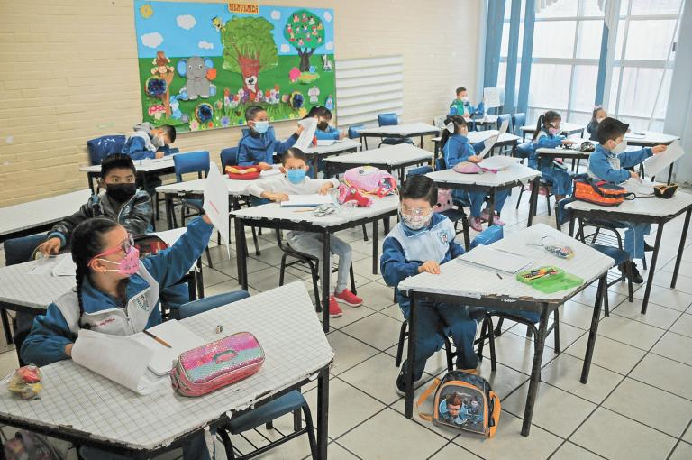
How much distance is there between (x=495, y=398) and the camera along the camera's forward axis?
8.99ft

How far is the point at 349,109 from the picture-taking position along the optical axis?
28.8ft

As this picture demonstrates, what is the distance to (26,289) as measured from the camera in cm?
253

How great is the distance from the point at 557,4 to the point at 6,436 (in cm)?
987

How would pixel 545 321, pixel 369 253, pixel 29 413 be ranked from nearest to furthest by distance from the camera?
1. pixel 29 413
2. pixel 545 321
3. pixel 369 253

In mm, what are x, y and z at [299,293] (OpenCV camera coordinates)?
(-211, 289, 2467)

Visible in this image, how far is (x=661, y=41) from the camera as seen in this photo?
8.26 m

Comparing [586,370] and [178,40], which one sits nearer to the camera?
[586,370]

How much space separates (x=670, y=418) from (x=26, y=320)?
329 centimetres

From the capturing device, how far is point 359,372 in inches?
127

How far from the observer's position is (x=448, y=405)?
2682 mm

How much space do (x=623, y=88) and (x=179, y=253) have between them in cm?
867

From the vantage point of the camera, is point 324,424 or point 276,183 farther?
point 276,183

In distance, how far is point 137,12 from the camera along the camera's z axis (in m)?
6.15

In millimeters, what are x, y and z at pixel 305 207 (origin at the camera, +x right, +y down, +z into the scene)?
(-283, -156, 3830)

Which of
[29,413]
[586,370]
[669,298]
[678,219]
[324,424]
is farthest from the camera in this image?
[678,219]

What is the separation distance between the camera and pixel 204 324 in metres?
2.19

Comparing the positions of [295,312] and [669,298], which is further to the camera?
[669,298]

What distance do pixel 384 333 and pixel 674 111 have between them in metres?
6.71

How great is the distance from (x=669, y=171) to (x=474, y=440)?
5733mm

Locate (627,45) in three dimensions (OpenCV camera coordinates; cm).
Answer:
(448, -293, 864)

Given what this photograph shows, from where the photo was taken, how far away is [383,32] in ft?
29.5

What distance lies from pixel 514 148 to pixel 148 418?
253 inches
